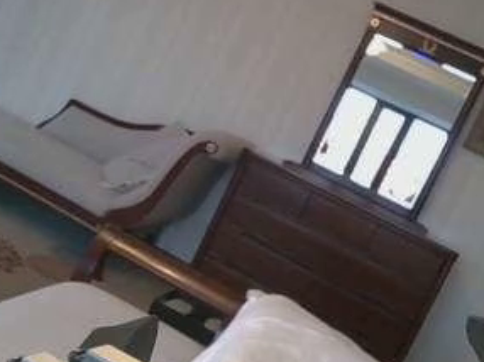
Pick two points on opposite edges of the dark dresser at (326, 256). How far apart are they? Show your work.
Actual size ≈ 113.1 cm
Opposite edges: (221, 204), (429, 307)
Size in the image = √((429 − 221)² + (307 − 204)²) = 232 px
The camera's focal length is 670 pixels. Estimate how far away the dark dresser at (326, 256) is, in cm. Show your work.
Distance from the camera = focal length × actual size / size in the image = 670 × 113.1 / 232 = 326.6 cm
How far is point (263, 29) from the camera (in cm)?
381.2
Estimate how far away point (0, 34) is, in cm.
407.9
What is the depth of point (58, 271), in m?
3.012
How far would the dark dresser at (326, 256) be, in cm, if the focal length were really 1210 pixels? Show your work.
Distance from the camera = focal length × actual size / size in the image = 1210 × 113.1 / 232 = 589.9 cm
